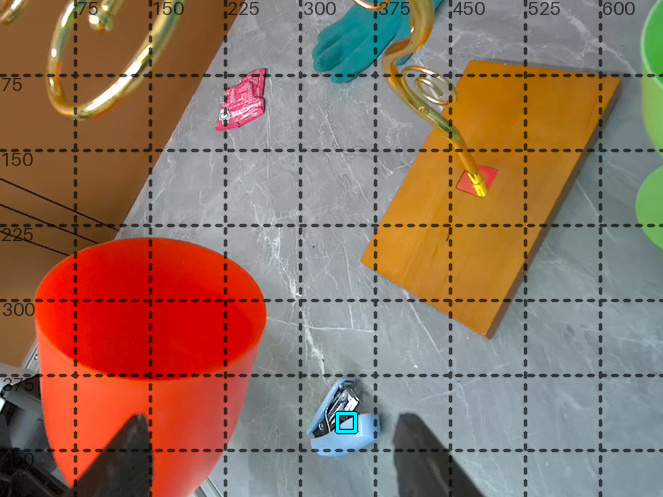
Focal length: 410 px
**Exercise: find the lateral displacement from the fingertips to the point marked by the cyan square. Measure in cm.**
6.3 right

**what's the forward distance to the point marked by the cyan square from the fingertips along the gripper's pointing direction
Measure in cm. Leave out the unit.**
15.5

